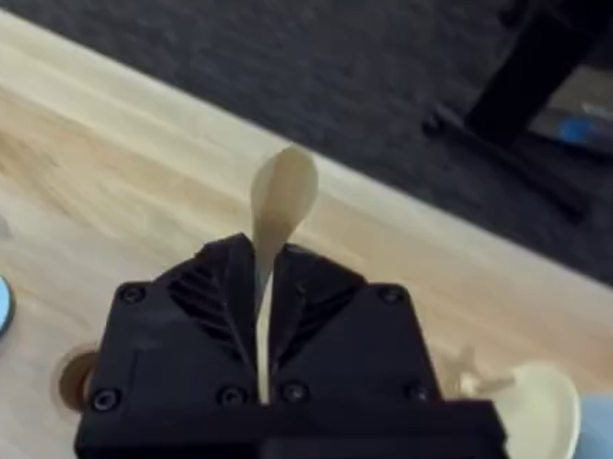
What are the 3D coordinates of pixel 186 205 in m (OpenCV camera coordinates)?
(-0.117, -0.023, 0.490)

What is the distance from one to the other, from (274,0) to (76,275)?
1.654 m

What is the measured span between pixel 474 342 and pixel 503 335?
2.9 centimetres

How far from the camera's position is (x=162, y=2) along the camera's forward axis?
1776 mm

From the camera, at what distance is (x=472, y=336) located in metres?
0.478

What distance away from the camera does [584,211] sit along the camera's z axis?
1577 millimetres

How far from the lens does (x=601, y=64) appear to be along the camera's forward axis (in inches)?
71.33

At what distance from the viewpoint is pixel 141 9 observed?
175.3cm

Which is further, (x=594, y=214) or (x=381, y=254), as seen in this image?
(x=594, y=214)

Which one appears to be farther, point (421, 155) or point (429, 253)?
point (421, 155)

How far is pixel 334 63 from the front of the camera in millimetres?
1753

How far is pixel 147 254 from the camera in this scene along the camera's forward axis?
18.21 inches

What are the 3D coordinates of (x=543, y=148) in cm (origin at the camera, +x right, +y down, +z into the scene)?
(75.2, -26.0, 170.5)

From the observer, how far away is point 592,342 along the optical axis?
1.618ft

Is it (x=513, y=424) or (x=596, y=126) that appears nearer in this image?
(x=513, y=424)

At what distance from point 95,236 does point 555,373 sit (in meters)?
0.391

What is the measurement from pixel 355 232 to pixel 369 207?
3.3cm
